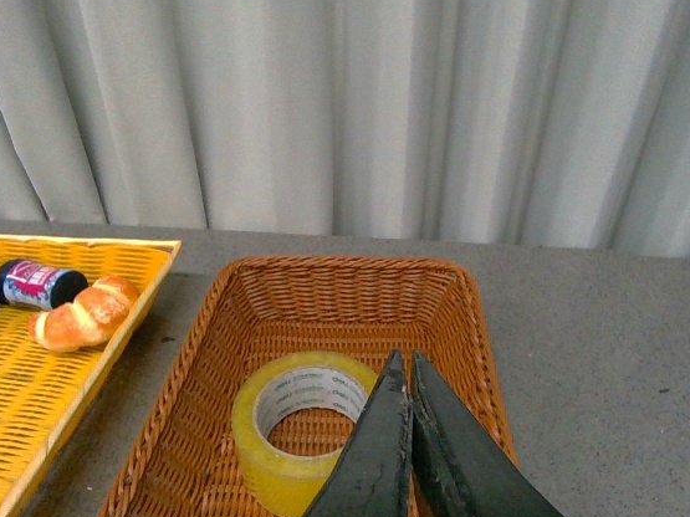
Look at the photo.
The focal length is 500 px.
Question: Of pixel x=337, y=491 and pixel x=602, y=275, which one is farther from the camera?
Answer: pixel x=602, y=275

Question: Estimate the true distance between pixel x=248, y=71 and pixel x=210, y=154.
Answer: 125 mm

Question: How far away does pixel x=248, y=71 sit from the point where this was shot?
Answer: 555 mm

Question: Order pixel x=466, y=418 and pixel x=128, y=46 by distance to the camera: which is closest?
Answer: pixel x=466, y=418

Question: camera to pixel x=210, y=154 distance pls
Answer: 630 mm

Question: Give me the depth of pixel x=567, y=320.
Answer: 524 mm

